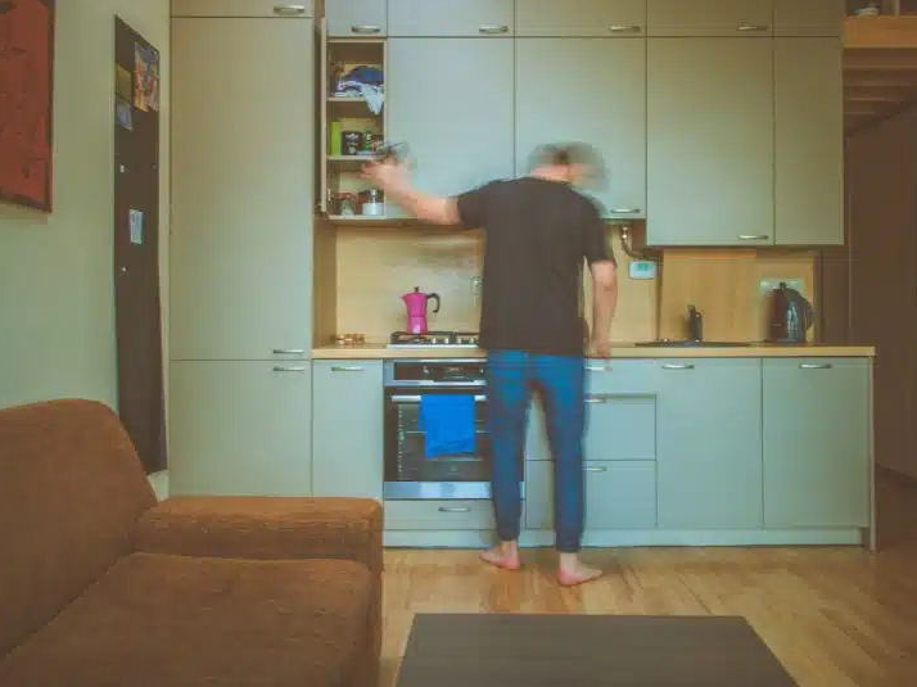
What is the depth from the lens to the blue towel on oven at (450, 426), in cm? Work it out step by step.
Edge pixels: (447, 393), (447, 455)
Actual size across the view ≈ 26.5 cm
Apparent size = 455 - 393 = 62 px
Focal length ≈ 820 px
Depth = focal length · actual size / apparent size = 820 · 26.5 / 62 = 350.5 cm
